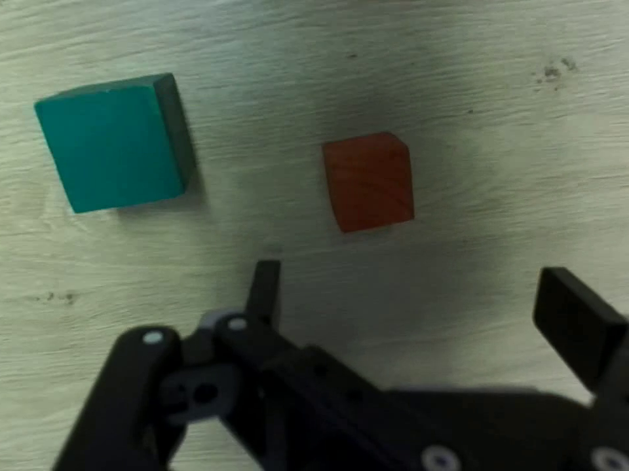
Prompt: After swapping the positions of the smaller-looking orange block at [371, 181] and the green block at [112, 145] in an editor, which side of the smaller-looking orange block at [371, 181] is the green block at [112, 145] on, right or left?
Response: right

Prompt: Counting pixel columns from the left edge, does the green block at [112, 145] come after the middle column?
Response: no

